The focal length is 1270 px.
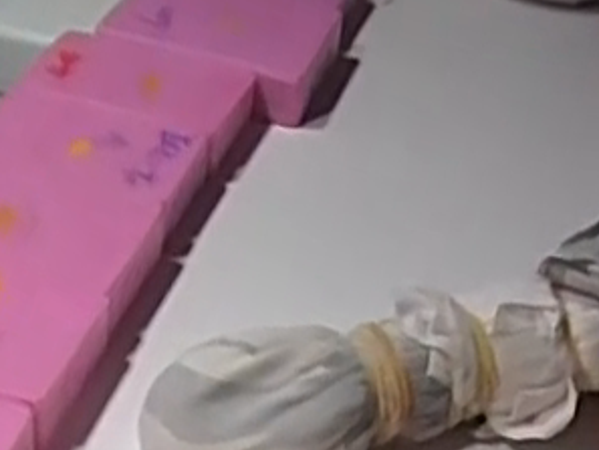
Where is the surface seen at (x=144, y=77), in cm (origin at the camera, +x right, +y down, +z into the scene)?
(-5.1, -4.8, 41.8)

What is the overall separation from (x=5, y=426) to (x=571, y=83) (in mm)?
359

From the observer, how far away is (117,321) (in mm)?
328

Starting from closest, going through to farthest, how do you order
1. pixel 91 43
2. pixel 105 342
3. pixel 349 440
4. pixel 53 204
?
pixel 349 440, pixel 105 342, pixel 53 204, pixel 91 43

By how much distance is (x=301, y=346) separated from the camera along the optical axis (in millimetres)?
298

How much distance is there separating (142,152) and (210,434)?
0.122 meters

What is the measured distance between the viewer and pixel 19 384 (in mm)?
296

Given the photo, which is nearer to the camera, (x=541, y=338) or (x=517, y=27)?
(x=541, y=338)

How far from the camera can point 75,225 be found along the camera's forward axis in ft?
1.153

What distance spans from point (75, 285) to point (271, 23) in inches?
6.53

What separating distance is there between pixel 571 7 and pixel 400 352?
272mm

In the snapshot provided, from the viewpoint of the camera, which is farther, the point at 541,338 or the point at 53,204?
the point at 53,204

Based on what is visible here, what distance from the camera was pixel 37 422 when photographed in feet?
0.959

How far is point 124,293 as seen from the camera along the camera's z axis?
333 mm

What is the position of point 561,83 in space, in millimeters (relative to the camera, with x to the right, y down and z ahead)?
(118, -63, 572)

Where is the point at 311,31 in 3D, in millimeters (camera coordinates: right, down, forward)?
(4, -68, 449)

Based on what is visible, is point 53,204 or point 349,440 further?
point 53,204

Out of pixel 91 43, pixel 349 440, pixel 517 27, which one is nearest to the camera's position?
pixel 349 440

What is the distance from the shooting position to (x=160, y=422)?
28.9cm

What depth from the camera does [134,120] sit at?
1.298 ft

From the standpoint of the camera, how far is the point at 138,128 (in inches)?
15.44

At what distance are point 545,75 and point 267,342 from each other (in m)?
0.309

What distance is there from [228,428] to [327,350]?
3.1cm
